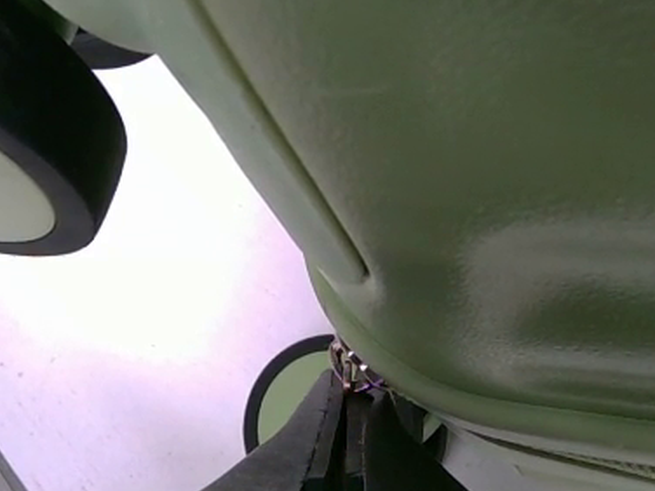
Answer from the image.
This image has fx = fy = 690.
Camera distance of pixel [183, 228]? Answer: Pixel [183, 228] has a depth from the camera of 31.2 cm.
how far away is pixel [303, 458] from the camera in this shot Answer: The estimated depth of pixel [303, 458] from the camera is 9.5 cm.
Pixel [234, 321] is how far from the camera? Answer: The z-distance from the camera to pixel [234, 321] is 27.9 cm.
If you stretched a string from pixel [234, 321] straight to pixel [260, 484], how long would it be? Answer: The distance separating pixel [234, 321] and pixel [260, 484] is roughly 19.5 cm.
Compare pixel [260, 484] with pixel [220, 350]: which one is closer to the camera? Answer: Between pixel [260, 484] and pixel [220, 350], the one more in the foreground is pixel [260, 484].
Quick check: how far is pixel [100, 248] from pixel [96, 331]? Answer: A straight line from pixel [100, 248] to pixel [96, 331] would be 4.2 cm long.
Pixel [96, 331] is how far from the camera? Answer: Pixel [96, 331] appears at a camera distance of 30.0 cm.
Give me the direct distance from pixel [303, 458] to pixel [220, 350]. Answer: The distance of pixel [303, 458] from pixel [220, 350] is about 18.4 cm.
